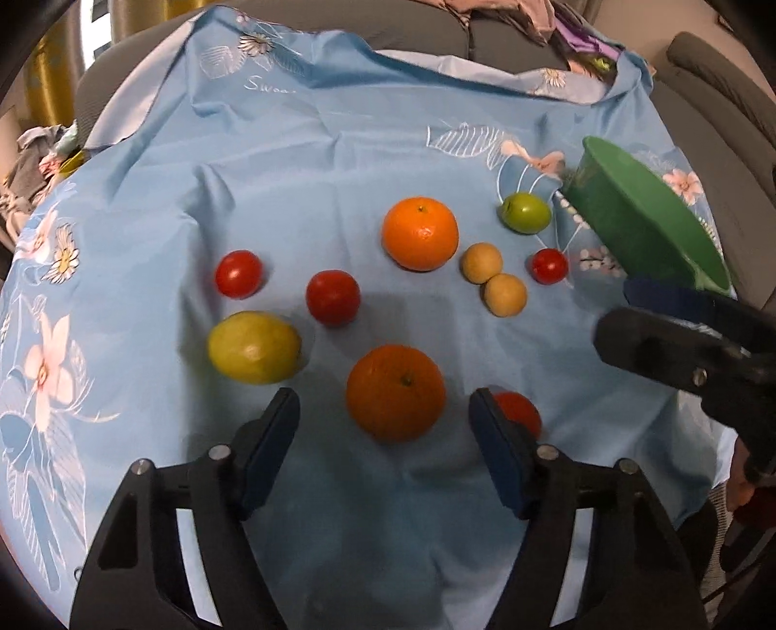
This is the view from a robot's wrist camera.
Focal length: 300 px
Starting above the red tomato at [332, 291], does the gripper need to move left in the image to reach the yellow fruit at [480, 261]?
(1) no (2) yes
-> 1
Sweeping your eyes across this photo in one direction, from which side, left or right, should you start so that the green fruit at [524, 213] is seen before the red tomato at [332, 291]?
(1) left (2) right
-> 2
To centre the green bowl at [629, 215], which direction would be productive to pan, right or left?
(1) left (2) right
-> 2
